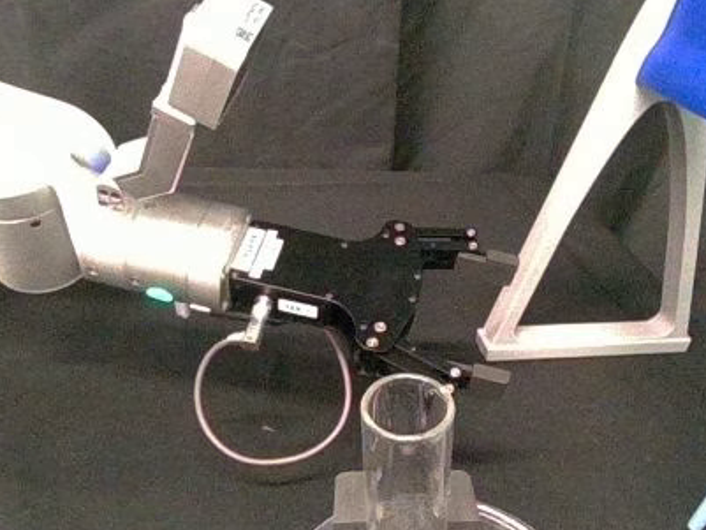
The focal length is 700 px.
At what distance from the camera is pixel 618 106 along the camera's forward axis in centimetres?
42.8

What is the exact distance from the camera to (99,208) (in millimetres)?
351

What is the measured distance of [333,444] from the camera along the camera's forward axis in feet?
1.392

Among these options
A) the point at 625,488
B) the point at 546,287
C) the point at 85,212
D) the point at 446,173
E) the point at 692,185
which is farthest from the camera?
the point at 446,173

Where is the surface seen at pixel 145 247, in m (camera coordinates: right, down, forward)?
(-0.106, -0.009, 0.354)

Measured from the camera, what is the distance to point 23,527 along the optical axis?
14.02 inches

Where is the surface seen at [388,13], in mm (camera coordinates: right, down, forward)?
(38, -268, 739)

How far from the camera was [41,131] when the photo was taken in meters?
0.364

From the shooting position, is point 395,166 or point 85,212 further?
point 395,166

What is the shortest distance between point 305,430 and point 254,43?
0.251m

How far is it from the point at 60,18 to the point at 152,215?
47.9 centimetres

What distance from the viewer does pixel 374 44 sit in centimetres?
75.4

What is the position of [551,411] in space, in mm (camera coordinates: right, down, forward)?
(137, 101, 477)

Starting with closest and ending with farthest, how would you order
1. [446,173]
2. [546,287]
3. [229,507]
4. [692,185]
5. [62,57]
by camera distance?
[229,507]
[692,185]
[546,287]
[62,57]
[446,173]

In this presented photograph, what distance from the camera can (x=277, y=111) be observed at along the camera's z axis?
78.8 cm

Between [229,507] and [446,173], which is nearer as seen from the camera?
[229,507]

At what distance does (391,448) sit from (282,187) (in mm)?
662

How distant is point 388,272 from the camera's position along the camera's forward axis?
0.370 metres

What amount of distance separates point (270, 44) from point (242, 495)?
0.516 m

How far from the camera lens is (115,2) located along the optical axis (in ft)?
2.349

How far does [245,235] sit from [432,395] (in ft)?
0.847

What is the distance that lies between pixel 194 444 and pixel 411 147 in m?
0.516

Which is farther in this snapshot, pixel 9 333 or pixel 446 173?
pixel 446 173
